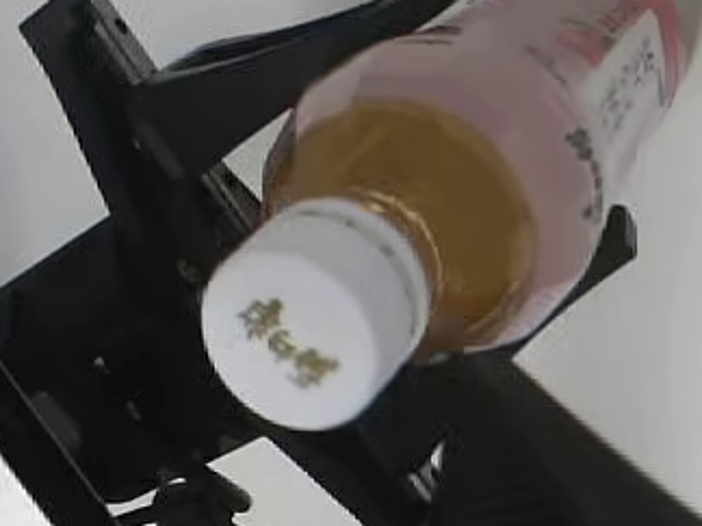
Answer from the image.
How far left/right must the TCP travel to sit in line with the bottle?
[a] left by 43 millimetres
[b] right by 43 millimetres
[b] right by 43 millimetres
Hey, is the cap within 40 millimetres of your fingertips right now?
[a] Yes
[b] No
[a] Yes
